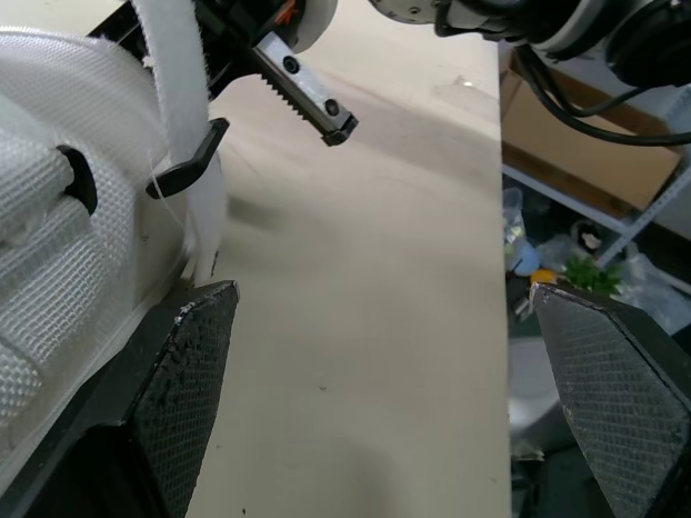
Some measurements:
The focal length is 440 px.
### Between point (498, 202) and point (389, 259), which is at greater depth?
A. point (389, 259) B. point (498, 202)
B. point (498, 202)

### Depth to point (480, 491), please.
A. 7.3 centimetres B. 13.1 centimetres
B. 13.1 centimetres

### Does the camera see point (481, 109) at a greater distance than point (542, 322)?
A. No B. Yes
B. Yes

